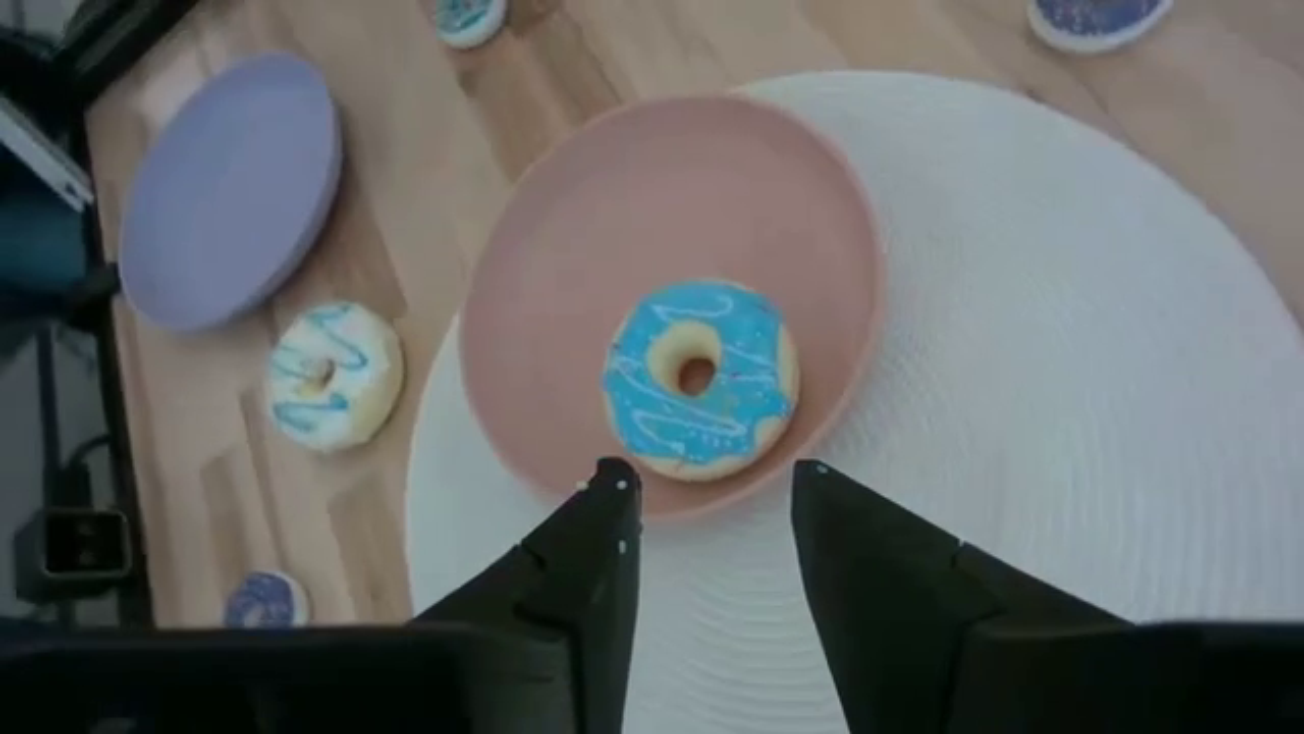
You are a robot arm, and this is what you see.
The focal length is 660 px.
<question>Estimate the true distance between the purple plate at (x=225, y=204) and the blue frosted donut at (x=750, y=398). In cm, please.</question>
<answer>41.3 cm</answer>
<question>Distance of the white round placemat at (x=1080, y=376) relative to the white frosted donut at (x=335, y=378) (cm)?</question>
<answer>33.8 cm</answer>
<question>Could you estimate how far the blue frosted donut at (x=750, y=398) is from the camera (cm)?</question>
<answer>24.9 cm</answer>
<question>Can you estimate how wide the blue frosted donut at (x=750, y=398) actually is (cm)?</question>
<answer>7.8 cm</answer>
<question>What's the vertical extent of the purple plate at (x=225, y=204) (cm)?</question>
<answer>2.3 cm</answer>
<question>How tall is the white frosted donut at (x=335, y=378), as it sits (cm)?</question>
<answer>3.0 cm</answer>
